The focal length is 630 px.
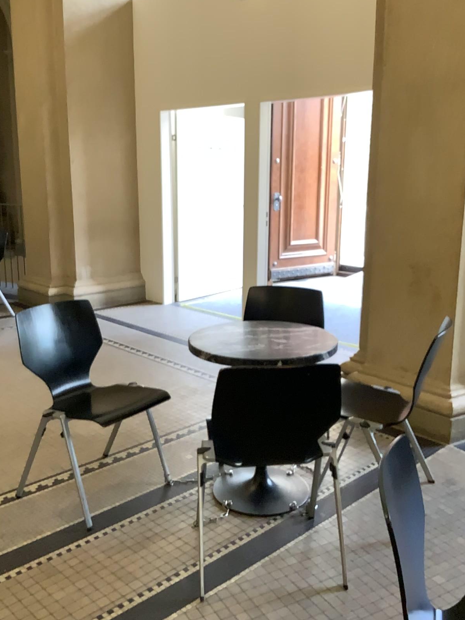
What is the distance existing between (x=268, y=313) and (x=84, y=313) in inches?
36.1

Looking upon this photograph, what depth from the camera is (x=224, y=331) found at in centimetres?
286

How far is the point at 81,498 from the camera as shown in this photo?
2.59 m

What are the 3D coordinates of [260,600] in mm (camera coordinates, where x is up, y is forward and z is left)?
(-979, 2127, -93)

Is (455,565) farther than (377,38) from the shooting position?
No

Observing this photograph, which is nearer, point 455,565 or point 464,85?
point 455,565

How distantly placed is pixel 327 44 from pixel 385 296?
7.46ft

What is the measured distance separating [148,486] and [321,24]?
3706 millimetres

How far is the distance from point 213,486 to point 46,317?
105 centimetres

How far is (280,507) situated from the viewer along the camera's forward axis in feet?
8.85

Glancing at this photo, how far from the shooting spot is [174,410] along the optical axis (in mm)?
3798

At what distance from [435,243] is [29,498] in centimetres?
236

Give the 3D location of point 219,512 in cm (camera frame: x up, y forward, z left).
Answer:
(-86, 267, 6)

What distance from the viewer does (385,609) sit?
6.77ft

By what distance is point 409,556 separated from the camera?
1.55m

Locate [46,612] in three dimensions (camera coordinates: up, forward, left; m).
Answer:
(-0.99, 2.08, 0.61)

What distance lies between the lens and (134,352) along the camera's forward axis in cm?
479

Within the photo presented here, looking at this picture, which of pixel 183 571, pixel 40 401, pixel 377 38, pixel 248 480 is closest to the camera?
pixel 183 571

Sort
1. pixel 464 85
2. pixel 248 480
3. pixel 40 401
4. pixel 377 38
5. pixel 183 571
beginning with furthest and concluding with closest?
pixel 40 401 → pixel 377 38 → pixel 464 85 → pixel 248 480 → pixel 183 571

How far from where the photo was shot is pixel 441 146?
10.6ft

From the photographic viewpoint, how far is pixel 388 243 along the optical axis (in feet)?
11.6

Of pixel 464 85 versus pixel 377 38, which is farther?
pixel 377 38

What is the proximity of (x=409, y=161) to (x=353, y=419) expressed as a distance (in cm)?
149
